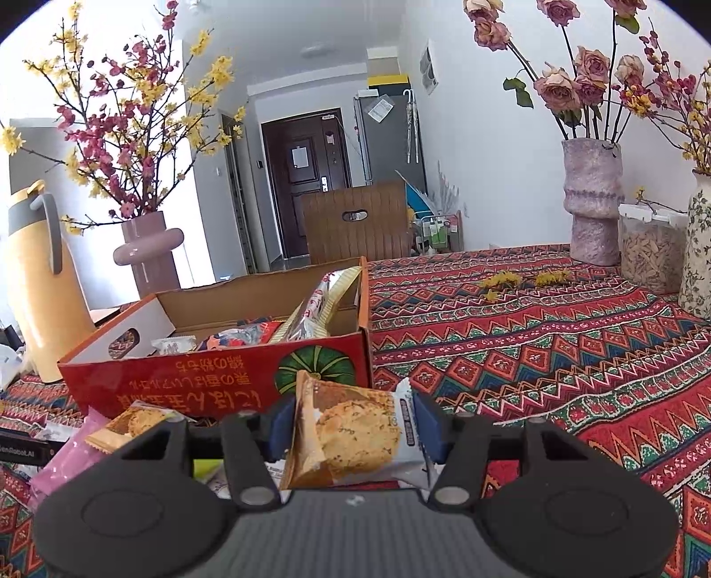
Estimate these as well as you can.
Operator: Of the spot at pixel (354, 170) and the spot at pixel (301, 347), which one is farther from the camera?
Robot: The spot at pixel (354, 170).
Operator: Of the spot at pixel (160, 191) and the spot at pixel (226, 165), which one is farther from the camera?
Robot: The spot at pixel (226, 165).
Operator: Of the spot at pixel (460, 196) and the spot at pixel (553, 175), which one is farther from the camera?
Robot: The spot at pixel (460, 196).
Operator: At what distance from the camera does the spot at pixel (163, 299) appear (meters)?
Robot: About 0.444 m.
